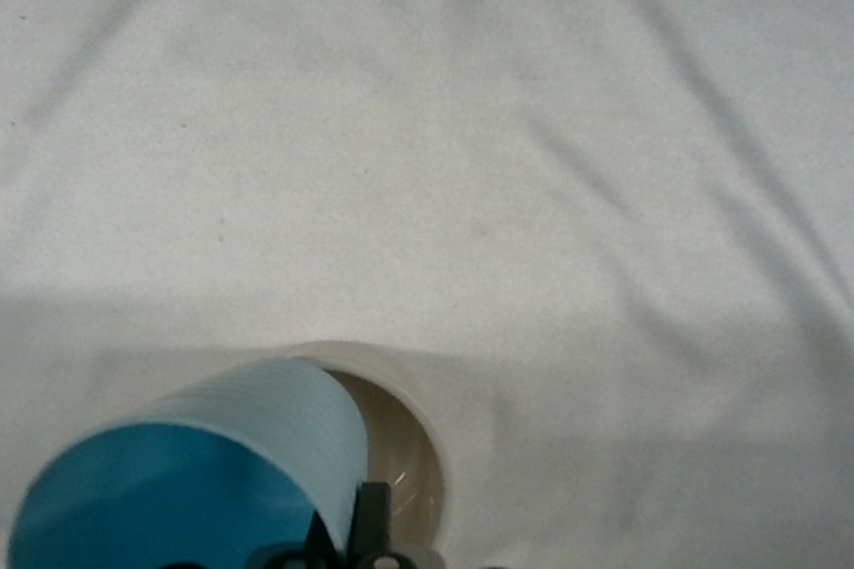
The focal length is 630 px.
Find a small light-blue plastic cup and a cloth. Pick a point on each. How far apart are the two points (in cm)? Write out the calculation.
Small light-blue plastic cup: at (216, 474), depth: about 21.3 cm
Cloth: at (571, 157), depth: about 28.9 cm
Gap in the image plane: about 19.1 cm
Depth gap = 28.9 - 21.3 = 7.6 cm
Distance = sqrt(gap in the image plane^2 + depth gap^2) = sqrt(19.1^2 + 7.6^2) = 20.6 cm
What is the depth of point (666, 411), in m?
0.298
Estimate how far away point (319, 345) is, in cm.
29.2
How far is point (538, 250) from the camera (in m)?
0.292
